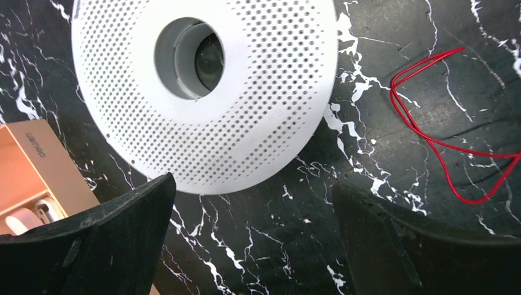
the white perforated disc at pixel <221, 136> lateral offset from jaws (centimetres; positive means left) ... 2.2
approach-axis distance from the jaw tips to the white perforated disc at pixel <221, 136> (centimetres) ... 4.6
